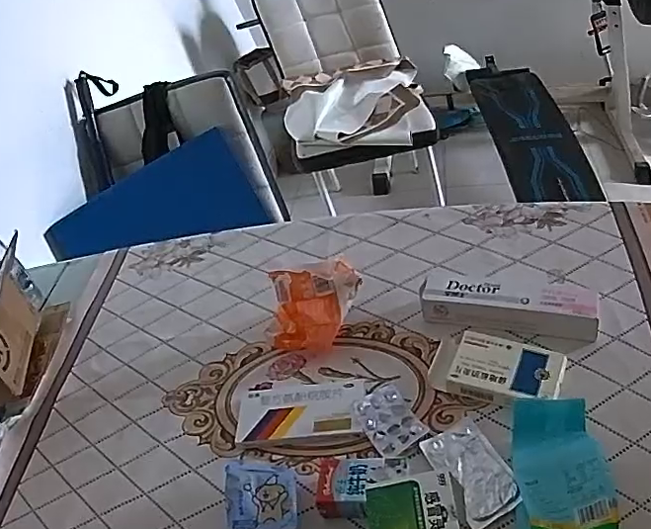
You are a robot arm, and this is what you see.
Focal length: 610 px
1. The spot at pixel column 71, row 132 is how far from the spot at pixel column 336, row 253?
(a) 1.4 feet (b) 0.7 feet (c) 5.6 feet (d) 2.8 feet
(d) 2.8 feet
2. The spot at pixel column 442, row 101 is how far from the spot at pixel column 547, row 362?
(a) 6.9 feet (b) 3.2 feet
(a) 6.9 feet
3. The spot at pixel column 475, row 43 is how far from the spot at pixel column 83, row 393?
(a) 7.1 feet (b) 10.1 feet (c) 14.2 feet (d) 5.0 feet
(a) 7.1 feet
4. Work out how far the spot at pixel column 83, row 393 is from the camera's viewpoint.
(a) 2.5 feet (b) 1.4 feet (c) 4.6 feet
(a) 2.5 feet
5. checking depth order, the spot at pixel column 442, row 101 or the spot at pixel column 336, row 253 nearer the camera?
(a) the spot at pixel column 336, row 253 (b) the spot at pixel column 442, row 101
(a) the spot at pixel column 336, row 253
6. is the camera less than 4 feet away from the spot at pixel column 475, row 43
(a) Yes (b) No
(b) No
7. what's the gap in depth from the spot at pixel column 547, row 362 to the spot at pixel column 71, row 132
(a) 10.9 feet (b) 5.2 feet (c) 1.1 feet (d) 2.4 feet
(d) 2.4 feet
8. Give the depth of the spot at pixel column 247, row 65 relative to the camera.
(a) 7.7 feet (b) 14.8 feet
(a) 7.7 feet
